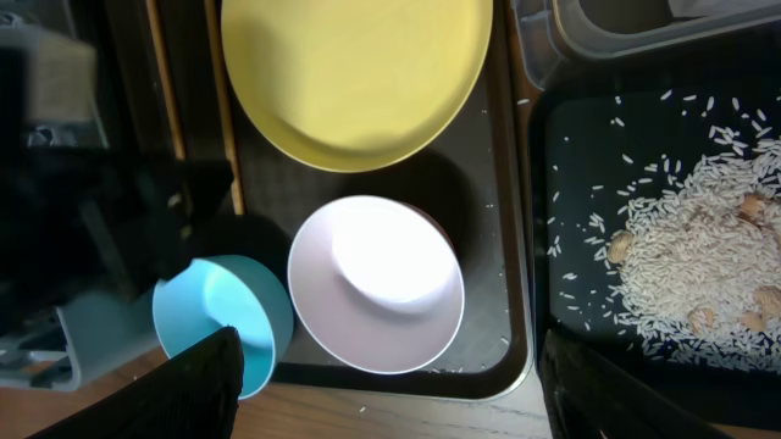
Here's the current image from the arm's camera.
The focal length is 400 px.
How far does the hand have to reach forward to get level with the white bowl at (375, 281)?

7.1 inches in the pointing direction.

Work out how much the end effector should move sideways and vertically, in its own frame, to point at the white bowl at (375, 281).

The in-plane displacement from the gripper axis to the white bowl at (375, 281) amounts to 0.4 inches to the left and 3.8 inches down.

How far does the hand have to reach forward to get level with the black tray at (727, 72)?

5.8 inches in the pointing direction.

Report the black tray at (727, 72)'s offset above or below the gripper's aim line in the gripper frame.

The gripper's vertical error to the black tray at (727, 72), expressed in its own frame, is 2.2 inches up.

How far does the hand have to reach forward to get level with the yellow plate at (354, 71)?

8.5 inches in the pointing direction.

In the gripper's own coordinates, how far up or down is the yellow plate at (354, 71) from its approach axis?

The up/down offset of the yellow plate at (354, 71) from the tool axis, in the gripper frame, is 2.0 inches up.

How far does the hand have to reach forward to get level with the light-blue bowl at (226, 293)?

8.7 inches in the pointing direction.

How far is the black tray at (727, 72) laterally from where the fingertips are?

It's 7.0 inches to the right.

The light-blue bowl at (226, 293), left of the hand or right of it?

Left, no doubt.

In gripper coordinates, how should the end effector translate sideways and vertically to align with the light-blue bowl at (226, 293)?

Shift 5.7 inches to the left and 5.4 inches down.

